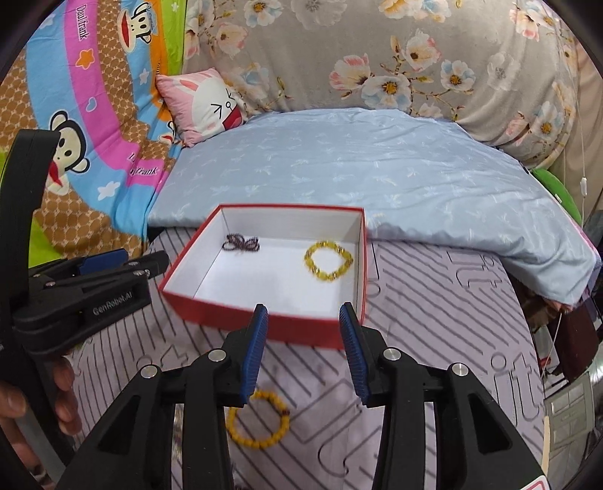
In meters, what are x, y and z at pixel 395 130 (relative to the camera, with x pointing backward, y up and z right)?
(-0.726, 0.451, 0.341)

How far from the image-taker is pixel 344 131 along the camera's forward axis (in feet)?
2.40

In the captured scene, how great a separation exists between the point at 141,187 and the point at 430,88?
1126mm

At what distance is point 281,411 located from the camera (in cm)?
19.2

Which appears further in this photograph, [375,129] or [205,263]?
[375,129]

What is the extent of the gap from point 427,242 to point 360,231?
11.6 cm

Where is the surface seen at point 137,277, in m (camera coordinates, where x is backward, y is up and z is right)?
(-0.104, -0.013, -0.090)

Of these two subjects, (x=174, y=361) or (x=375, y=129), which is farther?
(x=375, y=129)

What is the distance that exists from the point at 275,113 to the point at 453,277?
100.9 cm

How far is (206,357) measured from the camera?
0.07 metres

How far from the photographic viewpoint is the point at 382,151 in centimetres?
58.2

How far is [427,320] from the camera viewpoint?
0.820 feet

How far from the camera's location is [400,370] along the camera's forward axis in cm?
6.7

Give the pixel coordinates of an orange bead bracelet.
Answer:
[258,420]

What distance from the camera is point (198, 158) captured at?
62.8 cm

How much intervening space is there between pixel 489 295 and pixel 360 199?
0.886ft

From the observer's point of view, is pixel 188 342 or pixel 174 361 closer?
pixel 174 361

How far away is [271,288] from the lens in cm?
31.0
